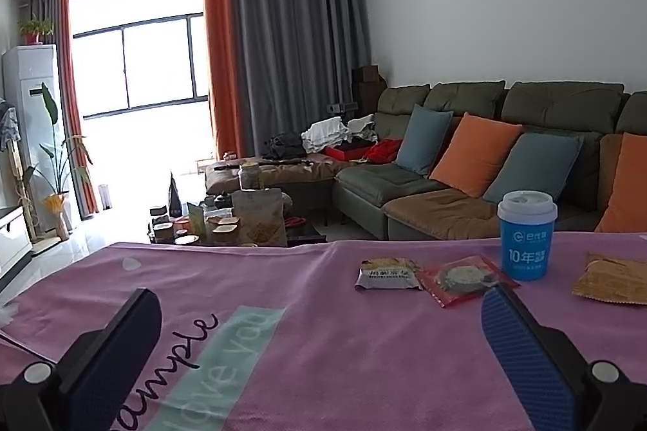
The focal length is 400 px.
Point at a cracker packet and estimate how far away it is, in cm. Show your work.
Pixel: (396, 275)
Opposite edges: (359, 273), (415, 273)
Size in the image = 415 - 359 = 56 px
Physical size: about 5.3 cm
Distance = focal length * physical size / size in the image = 400 * 5.3 / 56 = 37.9 cm
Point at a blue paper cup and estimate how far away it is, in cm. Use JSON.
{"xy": [525, 213], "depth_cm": 31.7}
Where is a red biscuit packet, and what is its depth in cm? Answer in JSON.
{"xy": [461, 280], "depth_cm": 33.5}
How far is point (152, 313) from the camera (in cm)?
9.2
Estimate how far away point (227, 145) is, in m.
3.696
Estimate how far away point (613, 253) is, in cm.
32.8
